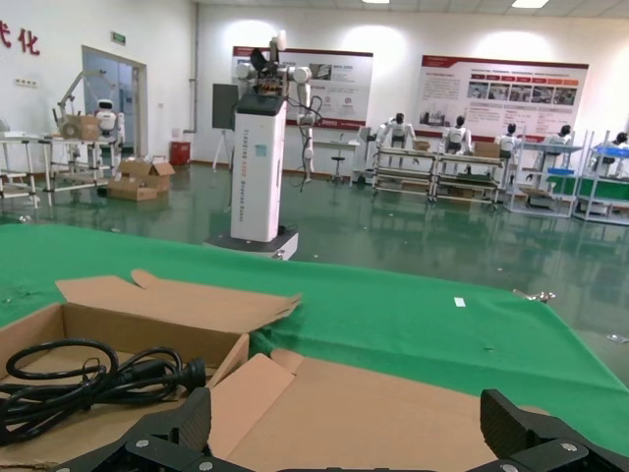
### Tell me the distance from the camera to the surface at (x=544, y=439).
0.116 meters

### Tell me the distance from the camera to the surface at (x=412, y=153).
5.653 meters

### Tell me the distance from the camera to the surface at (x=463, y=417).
0.402 meters

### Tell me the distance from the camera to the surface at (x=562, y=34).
5.557 meters

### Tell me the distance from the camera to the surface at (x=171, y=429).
0.122 meters

